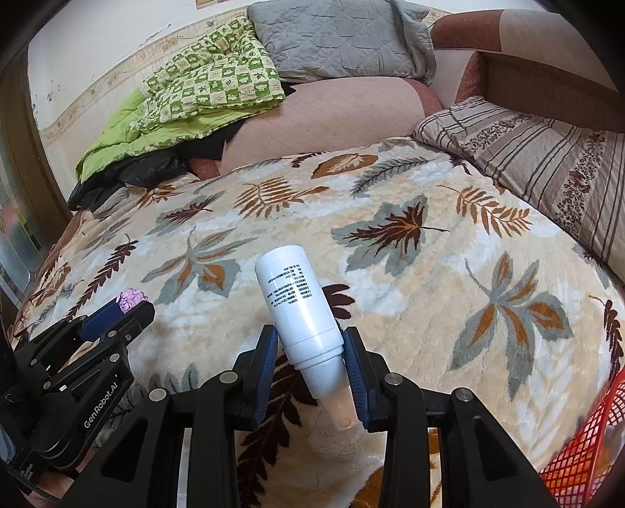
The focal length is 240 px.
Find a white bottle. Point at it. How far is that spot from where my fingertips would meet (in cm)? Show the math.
Where the fingertips would meet: pixel (310, 336), depth ≈ 12.9 cm
White bottle: pixel (301, 305), depth ≈ 11.2 cm
Forward = object depth - fingertip depth = 11.2 - 12.9 = -1.7 cm
Right of the fingertips ≈ -0.4 cm
Down from the fingertips ≈ -2.0 cm
Distance = √(forward² + right² + down²) = √((-1.7)² + (-0.4)² + (-2.0)²) = 2.7 cm
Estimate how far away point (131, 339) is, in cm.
12.8
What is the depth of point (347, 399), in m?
0.108
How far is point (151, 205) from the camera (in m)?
0.493
